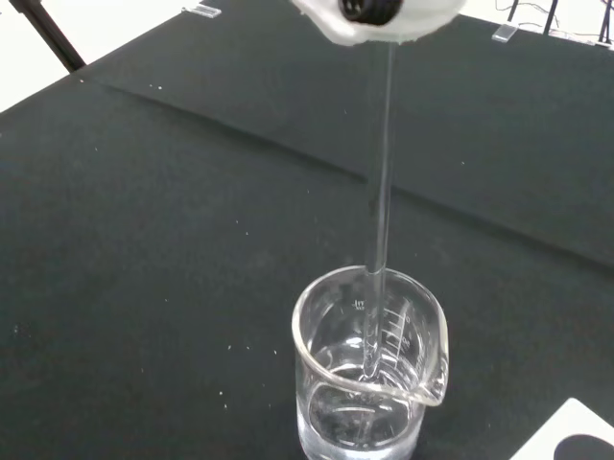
**Question:** Is the spot at pixel x=327, y=58 more in the foreground than the spot at pixel x=244, y=432? Yes or no?
**Answer:** no

